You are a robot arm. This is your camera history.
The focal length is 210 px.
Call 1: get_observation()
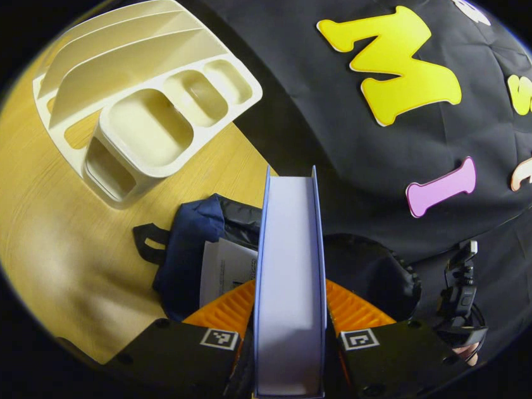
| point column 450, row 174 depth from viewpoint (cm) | 43 |
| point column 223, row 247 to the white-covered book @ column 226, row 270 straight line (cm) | 4 |
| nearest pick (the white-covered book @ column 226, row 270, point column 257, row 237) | white-covered book @ column 226, row 270 |
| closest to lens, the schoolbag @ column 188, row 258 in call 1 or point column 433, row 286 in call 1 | schoolbag @ column 188, row 258 in call 1 |
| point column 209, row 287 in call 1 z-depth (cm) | 24 |
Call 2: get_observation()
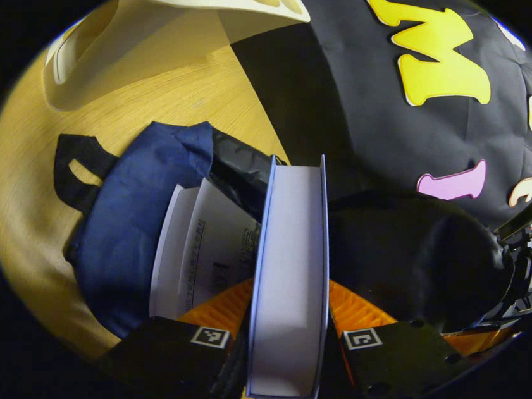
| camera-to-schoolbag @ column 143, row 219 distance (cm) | 13 |
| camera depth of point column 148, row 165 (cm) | 14 |
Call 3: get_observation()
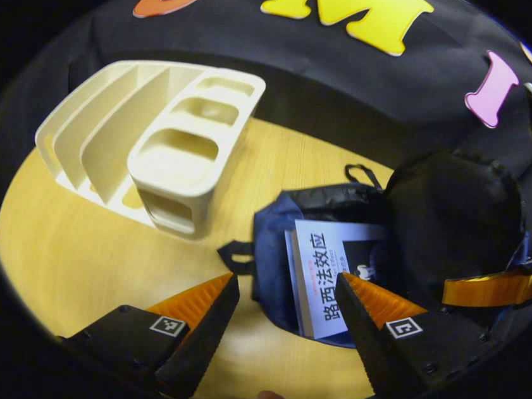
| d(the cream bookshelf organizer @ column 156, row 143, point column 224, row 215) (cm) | 18 |
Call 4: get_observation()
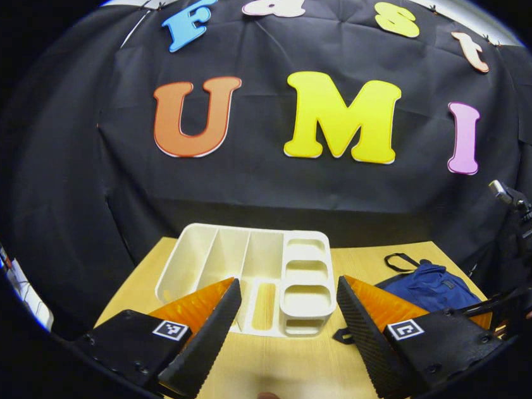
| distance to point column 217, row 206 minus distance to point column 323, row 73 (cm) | 18 |
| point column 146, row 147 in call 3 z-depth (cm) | 20 |
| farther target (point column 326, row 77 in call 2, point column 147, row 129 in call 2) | point column 326, row 77 in call 2 |
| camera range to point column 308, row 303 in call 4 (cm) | 31 |
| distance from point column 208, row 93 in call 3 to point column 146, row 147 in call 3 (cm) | 13 |
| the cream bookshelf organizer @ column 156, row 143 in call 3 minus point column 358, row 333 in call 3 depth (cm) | 13 |
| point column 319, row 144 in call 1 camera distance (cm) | 49 |
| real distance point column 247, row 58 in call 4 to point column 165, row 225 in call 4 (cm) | 74 |
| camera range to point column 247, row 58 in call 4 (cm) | 49 |
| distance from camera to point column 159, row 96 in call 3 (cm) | 29 |
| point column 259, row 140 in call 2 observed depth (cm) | 38 |
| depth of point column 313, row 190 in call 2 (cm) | 13 |
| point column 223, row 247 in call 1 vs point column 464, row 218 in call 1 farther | point column 464, row 218 in call 1 |
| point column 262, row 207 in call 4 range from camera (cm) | 63 |
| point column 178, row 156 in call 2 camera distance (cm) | 16 |
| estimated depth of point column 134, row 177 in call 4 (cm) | 64 |
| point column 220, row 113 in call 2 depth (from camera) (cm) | 28 |
